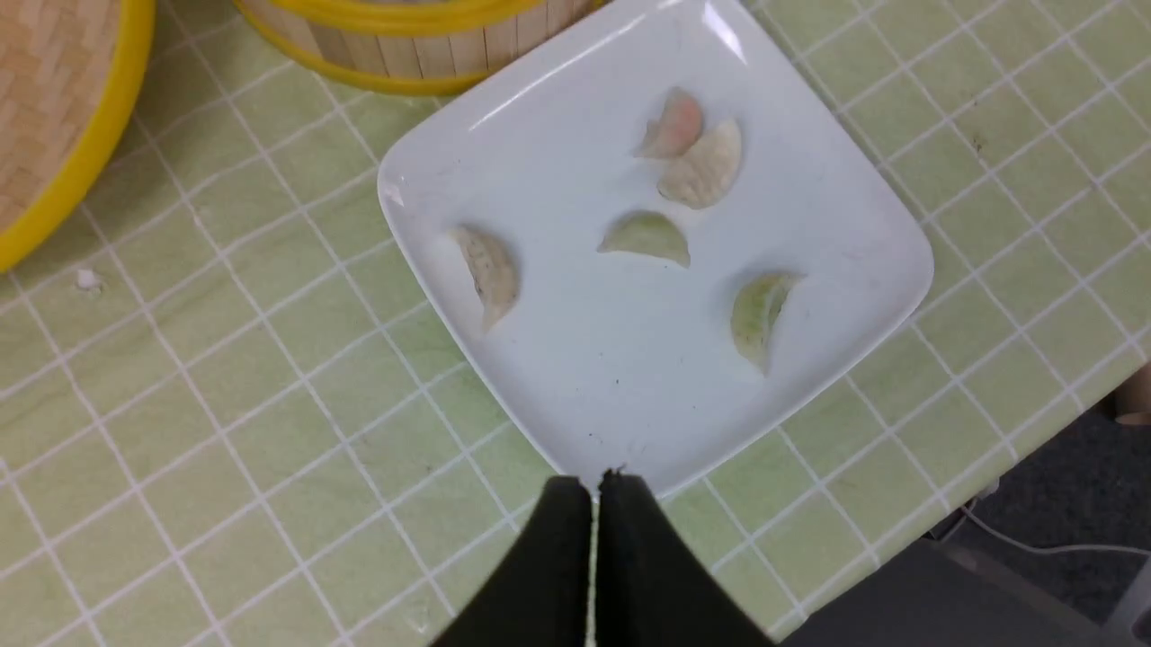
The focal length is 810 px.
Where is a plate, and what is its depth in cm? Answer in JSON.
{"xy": [621, 380], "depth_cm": 42.3}
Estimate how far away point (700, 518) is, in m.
0.41
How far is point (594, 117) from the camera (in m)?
0.45
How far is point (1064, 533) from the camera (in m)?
1.13
